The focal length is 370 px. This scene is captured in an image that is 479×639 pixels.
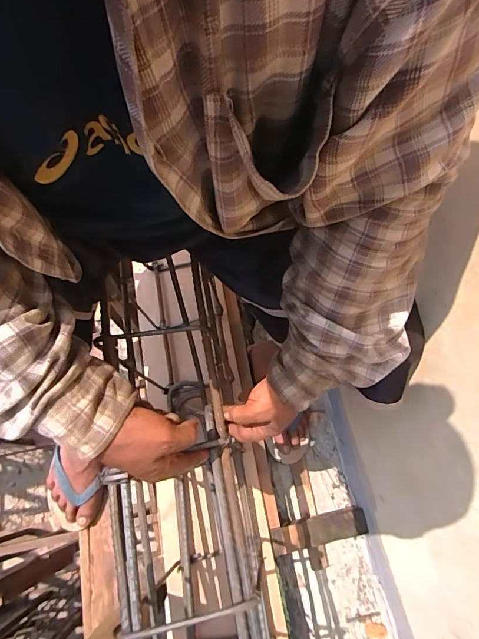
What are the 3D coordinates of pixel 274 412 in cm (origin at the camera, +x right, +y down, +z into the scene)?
(3.8, 10.2, 40.5)

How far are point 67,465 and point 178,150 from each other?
0.67 metres

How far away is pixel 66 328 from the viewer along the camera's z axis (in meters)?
0.34

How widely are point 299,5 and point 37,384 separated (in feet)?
1.00

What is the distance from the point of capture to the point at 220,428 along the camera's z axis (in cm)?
44.8

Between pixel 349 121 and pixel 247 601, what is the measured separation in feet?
1.45

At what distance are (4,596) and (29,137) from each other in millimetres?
1381

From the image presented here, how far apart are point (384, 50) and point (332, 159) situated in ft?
0.19

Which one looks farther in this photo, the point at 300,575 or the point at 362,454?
the point at 300,575

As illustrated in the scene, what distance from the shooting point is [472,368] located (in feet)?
1.19

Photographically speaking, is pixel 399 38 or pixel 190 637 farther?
pixel 190 637

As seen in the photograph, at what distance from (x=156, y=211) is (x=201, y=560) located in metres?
0.64

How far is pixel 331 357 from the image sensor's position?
0.37 meters

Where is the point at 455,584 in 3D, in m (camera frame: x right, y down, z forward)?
(0.262, 0.322, 0.447)

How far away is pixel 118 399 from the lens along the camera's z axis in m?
0.35

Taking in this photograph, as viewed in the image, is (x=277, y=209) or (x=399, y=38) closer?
(x=399, y=38)

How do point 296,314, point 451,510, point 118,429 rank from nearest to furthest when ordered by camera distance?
point 118,429 < point 296,314 < point 451,510

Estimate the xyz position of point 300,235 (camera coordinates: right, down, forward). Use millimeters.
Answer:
(59, -80, 359)

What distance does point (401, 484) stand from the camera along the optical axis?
55.1 cm

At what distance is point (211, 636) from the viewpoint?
0.65 m

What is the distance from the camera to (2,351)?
0.971ft

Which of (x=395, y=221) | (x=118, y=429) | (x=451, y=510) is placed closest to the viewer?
(x=395, y=221)

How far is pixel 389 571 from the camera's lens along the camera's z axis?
2.126ft
